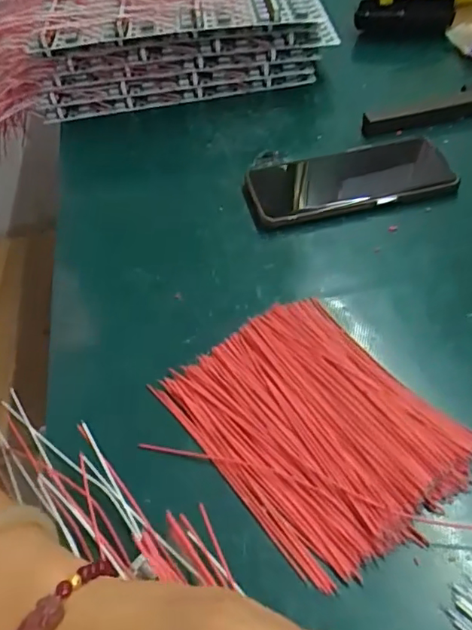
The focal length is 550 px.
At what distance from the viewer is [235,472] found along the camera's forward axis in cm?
30.0

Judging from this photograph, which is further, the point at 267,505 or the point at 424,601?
the point at 267,505

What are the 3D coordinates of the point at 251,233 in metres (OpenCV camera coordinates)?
(0.012, -0.064, 0.437)

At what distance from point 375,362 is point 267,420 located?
0.080 meters

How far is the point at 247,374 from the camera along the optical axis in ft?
1.081

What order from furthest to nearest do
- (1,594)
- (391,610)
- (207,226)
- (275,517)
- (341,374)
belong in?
(207,226), (341,374), (275,517), (391,610), (1,594)

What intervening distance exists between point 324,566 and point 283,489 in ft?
0.132

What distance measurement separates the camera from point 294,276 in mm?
401

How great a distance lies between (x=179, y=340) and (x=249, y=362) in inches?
2.23

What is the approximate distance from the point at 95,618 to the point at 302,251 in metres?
0.288

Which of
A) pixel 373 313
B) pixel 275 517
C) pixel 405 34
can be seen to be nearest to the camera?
pixel 275 517

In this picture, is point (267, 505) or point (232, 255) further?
point (232, 255)

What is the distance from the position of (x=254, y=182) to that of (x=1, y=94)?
0.323m

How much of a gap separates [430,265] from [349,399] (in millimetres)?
141

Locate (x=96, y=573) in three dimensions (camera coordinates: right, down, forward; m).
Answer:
(-0.056, 0.103, 0.221)

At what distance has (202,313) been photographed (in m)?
0.382

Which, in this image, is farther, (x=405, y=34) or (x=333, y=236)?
(x=405, y=34)

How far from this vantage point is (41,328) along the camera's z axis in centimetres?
68.0

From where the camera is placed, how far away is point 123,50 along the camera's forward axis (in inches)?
21.57

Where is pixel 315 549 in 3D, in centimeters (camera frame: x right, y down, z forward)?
(3.9, 11.5, 27.3)

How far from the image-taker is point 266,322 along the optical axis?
35.3cm

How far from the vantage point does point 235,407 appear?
1.051ft

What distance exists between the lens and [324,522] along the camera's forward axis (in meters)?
0.277
